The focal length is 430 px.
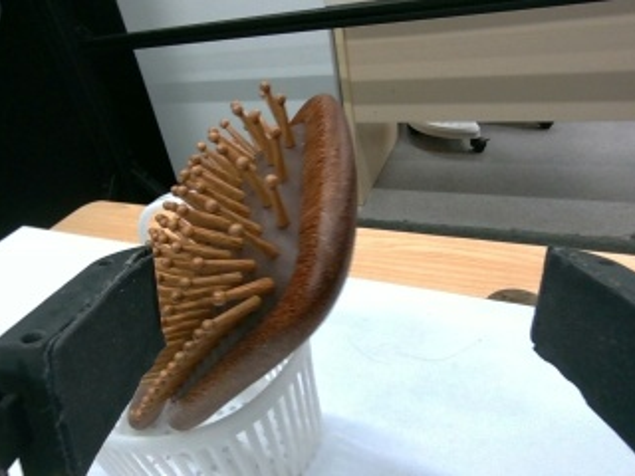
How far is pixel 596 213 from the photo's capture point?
135.1 centimetres

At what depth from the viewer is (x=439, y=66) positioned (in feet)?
3.962

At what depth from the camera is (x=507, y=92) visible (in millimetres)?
1193

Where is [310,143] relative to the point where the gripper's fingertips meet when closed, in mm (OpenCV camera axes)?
(-8, -32, 6)

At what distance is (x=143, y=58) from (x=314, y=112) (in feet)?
5.260

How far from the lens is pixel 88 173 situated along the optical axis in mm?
1475

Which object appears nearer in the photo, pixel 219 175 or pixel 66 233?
pixel 219 175

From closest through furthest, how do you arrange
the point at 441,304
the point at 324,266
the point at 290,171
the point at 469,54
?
the point at 324,266 < the point at 290,171 < the point at 441,304 < the point at 469,54

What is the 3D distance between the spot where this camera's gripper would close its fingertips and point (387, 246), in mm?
302

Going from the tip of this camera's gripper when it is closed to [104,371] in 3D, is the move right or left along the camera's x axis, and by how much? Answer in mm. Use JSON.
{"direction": "left", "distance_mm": 42}

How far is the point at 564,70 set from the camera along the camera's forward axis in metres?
1.107

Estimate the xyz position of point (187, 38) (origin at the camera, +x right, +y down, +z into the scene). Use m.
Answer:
(-0.326, -0.499, 1.066)

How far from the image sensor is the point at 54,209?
1.417m

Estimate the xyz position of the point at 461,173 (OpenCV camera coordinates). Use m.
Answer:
(0.546, -0.245, 1.653)

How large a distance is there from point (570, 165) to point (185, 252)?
1.775 m

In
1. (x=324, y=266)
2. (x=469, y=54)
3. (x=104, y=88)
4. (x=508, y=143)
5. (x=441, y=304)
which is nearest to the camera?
(x=324, y=266)

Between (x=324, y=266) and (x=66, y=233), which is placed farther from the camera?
(x=66, y=233)

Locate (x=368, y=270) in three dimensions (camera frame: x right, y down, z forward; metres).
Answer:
(0.045, 0.029, 0.386)

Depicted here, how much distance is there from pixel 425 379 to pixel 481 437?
0.045 metres

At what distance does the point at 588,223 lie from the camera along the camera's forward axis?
1319mm

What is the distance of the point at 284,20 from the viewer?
96.5cm

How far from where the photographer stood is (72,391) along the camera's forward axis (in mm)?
63

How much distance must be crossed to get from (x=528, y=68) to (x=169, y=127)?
48.37 inches

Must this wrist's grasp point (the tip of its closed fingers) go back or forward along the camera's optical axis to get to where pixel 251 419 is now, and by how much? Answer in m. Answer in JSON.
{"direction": "forward", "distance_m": 0.056}

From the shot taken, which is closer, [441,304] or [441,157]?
[441,304]

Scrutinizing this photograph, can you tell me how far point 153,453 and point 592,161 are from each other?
180.3 centimetres

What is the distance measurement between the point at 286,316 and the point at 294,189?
0.034 meters
